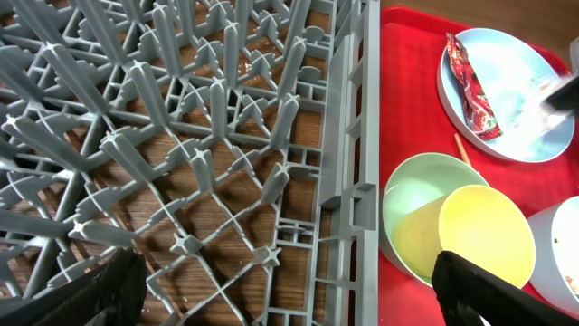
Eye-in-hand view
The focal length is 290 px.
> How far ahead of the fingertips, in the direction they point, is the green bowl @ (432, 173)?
186 millimeters along the approach axis.
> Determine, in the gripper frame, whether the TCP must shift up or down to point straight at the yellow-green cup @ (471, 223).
You'd move down.
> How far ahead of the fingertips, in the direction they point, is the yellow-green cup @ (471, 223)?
119 millimeters along the approach axis.
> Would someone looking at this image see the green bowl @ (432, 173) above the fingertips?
Yes.
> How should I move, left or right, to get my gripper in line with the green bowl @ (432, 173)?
Hmm, right.
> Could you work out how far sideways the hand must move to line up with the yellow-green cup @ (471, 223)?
147 millimeters right, roughly.
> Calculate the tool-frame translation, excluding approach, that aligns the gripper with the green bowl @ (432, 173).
Shift 142 millimeters right and 64 millimeters down.
